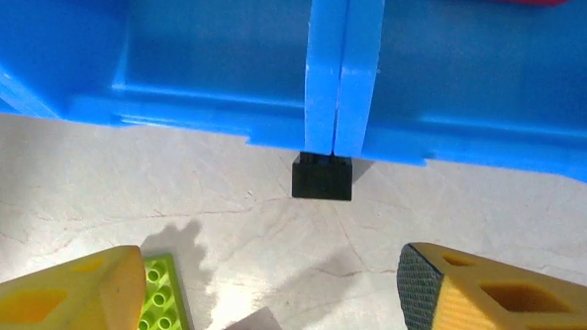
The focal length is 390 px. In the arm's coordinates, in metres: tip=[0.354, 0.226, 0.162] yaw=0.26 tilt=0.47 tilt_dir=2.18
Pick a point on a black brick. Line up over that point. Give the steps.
Black brick: at (323, 176)
Where the gripper would land: (308, 181)
Error right in the picture ~ 0.007 m
Error up in the picture ~ 0.002 m
Picture right, in the arm's axes = (cos(yaw), sin(yaw)) = (cos(0.26), sin(0.26)) = (0.966, 0.257)
Picture up, in the arm's axes = (-sin(yaw), cos(yaw)) = (-0.257, 0.966)
Move = error right * picture right + error up * picture up = 0.007 * (0.966, 0.257) + 0.002 * (-0.257, 0.966) = (0.006, 0.004) m
Target = tip + move = (0.354, 0.226) + (0.006, 0.004) = (0.360, 0.230) m
Length of the move = sqrt(0.006**2 + 0.004**2) = 0.007 m
Lined up already (within 0.02 m)? 0.007 < 0.02, so yes
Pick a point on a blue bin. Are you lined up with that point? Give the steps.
Blue bin: at (335, 29)
Where the gripper would land: (308, 181)
Error right in the picture ~ 0.015 m
Error up in the picture ~ 0.062 m
Picture right, in the arm's axes = (cos(yaw), sin(yaw)) = (cos(0.26), sin(0.26)) = (0.966, 0.257)
Picture up, in the arm's axes = (-sin(yaw), cos(yaw)) = (-0.257, 0.966)
Move = error right * picture right + error up * picture up = 0.015 * (0.966, 0.257) + 0.062 * (-0.257, 0.966) = (-0.001, 0.064) m
Target = tip + move = (0.354, 0.226) + (-0.001, 0.064) = (0.353, 0.290) m
Length of the move = sqrt((-0.001)**2 + 0.064**2) = 0.064 m
Lined up (within 0.02 m)? 0.064 >= 0.02, so no
